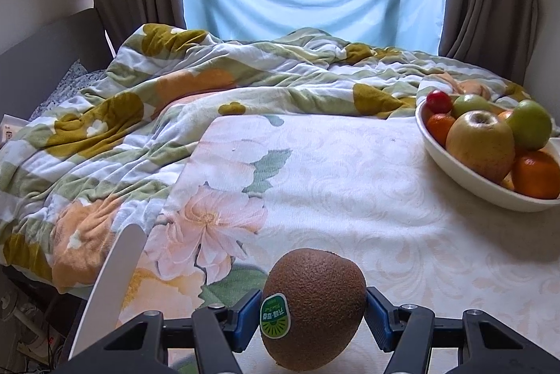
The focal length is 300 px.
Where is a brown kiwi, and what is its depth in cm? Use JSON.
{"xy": [323, 287], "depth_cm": 12.1}
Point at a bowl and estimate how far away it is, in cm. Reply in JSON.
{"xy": [477, 185], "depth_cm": 21.9}
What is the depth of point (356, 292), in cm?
12.7
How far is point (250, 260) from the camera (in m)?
0.202
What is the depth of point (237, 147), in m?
0.289
